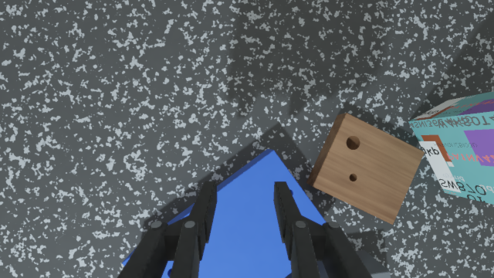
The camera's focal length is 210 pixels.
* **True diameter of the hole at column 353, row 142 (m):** 0.014 m
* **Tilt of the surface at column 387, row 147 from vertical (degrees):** 90°
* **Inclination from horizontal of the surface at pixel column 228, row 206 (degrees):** 0°
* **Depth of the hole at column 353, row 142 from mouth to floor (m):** 0.017 m
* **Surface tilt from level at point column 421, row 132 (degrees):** 90°
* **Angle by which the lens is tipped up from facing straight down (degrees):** 4°
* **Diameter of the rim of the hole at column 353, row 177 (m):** 0.008 m
